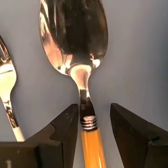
| required lateral move for the orange-handled steel spoon at column 75, row 42 | Left. |
| Hand cam up/down from the gripper's centerline for the orange-handled steel spoon at column 75, row 42 | Up. |
| camera depth of the orange-handled steel spoon at column 75, row 42 | 0.097 m. |
